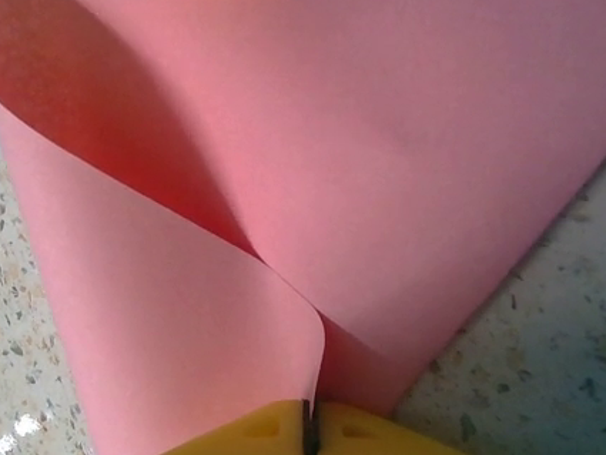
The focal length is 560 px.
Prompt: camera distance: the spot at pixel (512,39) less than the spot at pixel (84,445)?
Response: Yes.

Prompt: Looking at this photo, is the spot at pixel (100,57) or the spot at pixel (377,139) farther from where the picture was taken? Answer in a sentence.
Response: Seen from the camera, of the spot at pixel (100,57) and the spot at pixel (377,139) the further one is the spot at pixel (100,57).

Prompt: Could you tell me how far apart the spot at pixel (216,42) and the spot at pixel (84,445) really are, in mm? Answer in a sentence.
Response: Between the spot at pixel (216,42) and the spot at pixel (84,445), the distance is 99 millimetres.

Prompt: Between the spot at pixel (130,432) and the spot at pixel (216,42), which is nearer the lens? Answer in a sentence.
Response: Between the spot at pixel (130,432) and the spot at pixel (216,42), the nearer to the camera turns out to be the spot at pixel (216,42).

